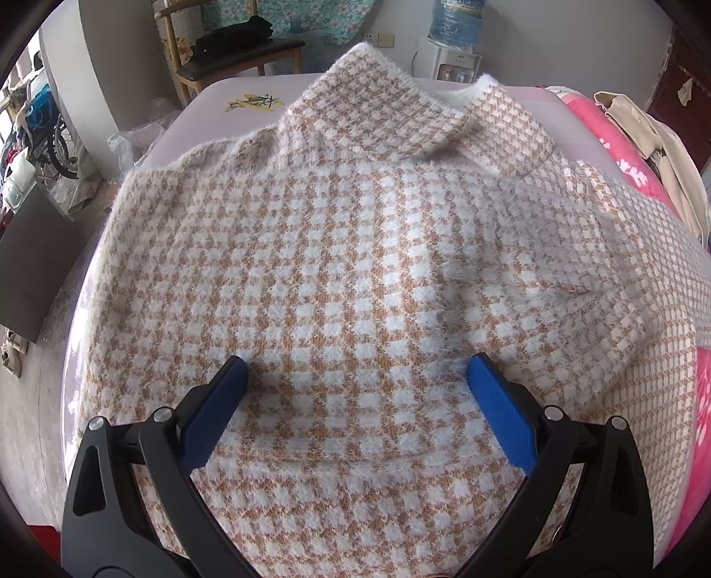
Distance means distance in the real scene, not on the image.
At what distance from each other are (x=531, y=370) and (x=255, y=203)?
0.167 m

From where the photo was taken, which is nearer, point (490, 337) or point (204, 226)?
point (490, 337)

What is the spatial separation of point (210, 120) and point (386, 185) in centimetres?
21.6

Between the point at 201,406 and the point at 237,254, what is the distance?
0.079 meters

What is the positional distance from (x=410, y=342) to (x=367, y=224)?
0.065 metres

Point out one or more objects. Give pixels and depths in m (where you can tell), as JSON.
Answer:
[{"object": "white water dispenser", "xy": [449, 62]}, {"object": "checked coat", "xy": [355, 248], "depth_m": 0.133}, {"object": "socket", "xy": [381, 41]}, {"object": "patterned teal cloth", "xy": [310, 17]}, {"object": "bed", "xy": [213, 95], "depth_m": 0.252}, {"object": "wheel", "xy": [61, 147]}]

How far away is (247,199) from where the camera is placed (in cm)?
14.3

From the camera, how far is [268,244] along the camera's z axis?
0.131 metres

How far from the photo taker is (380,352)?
110mm

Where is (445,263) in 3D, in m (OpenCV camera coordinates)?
(0.041, -0.009, 0.121)

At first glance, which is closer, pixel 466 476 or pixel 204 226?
pixel 466 476

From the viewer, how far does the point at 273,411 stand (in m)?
0.098

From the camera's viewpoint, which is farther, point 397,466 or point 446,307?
point 446,307

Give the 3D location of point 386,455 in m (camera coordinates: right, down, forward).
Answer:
(0.012, 0.067, 0.090)

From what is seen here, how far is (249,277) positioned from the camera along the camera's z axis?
0.122 meters

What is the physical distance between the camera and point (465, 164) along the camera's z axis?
0.591 ft

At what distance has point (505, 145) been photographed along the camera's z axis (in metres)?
0.186

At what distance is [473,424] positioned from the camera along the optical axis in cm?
9.5
